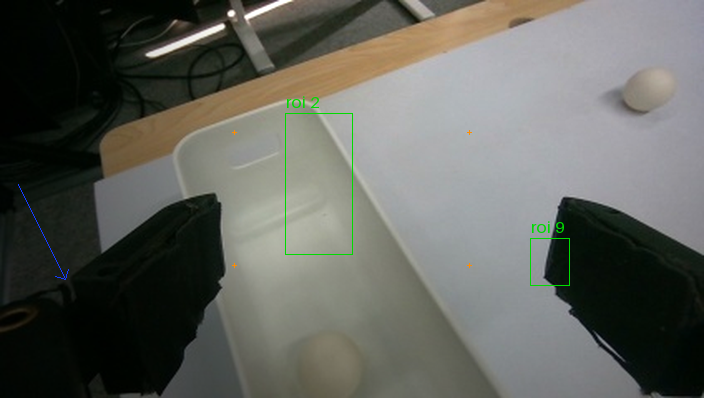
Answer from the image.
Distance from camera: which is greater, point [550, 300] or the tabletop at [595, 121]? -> The tabletop at [595, 121]
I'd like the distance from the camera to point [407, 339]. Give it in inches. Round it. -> About 10 in
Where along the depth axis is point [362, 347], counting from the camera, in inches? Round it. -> About 10 in
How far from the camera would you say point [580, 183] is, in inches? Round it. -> About 12 in
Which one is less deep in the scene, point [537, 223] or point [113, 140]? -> Point [537, 223]
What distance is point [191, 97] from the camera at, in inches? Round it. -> About 55 in
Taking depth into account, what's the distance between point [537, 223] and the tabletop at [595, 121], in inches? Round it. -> About 6 in
